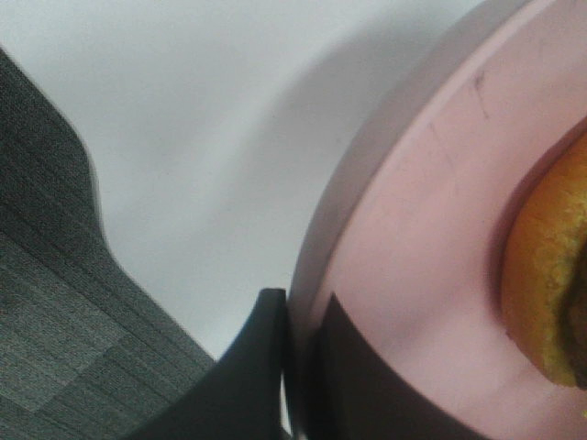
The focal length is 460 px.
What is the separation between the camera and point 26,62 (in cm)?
15.5

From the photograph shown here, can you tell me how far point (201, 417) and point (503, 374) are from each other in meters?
0.12

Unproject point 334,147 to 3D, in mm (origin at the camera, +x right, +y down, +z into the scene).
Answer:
(20, -27, 224)

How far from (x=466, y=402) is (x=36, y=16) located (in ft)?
0.60

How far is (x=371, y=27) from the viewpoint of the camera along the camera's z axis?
8.40 inches

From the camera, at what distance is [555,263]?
122 millimetres

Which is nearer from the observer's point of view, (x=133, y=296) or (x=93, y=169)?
(x=93, y=169)

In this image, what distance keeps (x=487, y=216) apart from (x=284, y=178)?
0.11 m

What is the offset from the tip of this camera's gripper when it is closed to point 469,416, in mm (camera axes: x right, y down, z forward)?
(54, 35, 23)

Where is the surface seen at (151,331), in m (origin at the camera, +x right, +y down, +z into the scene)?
(-0.389, 0.354, 1.261)

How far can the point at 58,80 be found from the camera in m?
0.16

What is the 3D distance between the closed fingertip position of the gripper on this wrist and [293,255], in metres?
0.11

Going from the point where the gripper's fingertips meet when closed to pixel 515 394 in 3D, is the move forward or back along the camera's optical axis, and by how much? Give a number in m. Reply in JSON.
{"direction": "forward", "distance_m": 0.028}

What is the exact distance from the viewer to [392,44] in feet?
0.73

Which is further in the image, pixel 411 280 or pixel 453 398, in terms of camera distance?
pixel 453 398

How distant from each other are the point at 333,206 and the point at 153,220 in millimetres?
124

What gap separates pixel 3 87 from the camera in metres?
0.83

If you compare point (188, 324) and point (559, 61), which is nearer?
point (559, 61)

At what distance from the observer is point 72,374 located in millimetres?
1173

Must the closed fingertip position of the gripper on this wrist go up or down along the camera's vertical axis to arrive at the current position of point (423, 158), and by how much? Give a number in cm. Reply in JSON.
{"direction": "up", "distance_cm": 4.1}

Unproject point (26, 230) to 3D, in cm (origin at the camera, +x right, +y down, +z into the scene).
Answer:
(-57.0, 6.0, 98.5)

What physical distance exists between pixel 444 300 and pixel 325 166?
0.359 feet

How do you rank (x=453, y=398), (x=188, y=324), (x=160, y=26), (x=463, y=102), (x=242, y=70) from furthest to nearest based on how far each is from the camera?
1. (x=188, y=324)
2. (x=242, y=70)
3. (x=160, y=26)
4. (x=453, y=398)
5. (x=463, y=102)

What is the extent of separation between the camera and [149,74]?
0.566 ft

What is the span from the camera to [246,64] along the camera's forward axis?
0.19 metres

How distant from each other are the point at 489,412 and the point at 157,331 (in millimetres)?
1240

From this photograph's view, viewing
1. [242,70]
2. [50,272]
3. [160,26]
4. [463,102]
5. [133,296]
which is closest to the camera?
[463,102]
